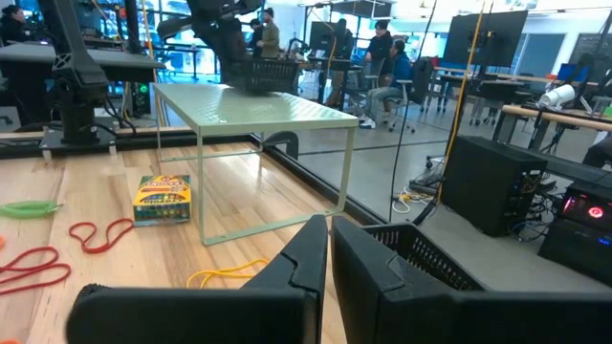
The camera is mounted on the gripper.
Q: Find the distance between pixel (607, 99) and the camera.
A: about 209.3 centimetres
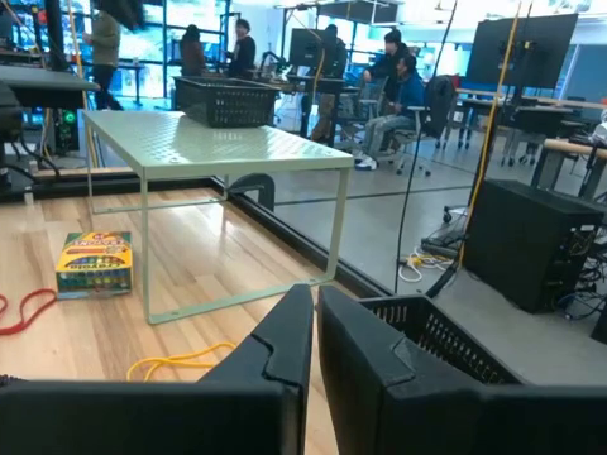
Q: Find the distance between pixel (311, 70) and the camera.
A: about 379.9 centimetres
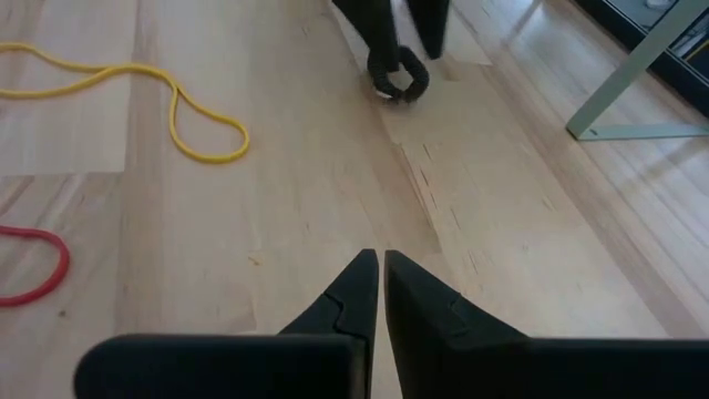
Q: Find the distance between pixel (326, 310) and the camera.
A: about 6.7 centimetres
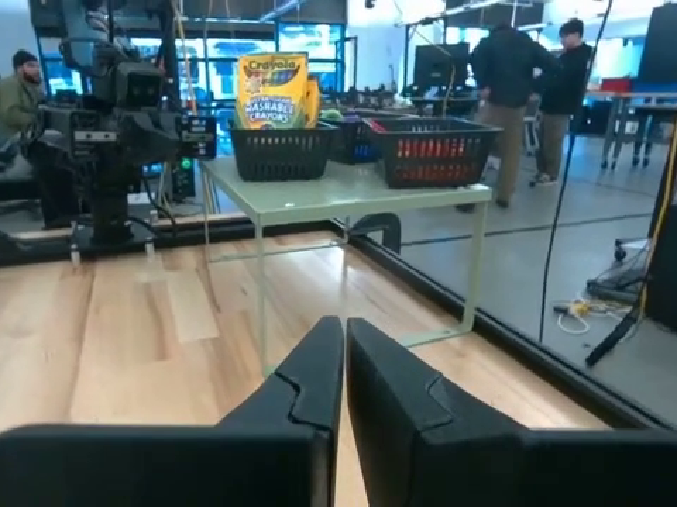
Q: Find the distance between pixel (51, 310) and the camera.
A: about 51.0 centimetres
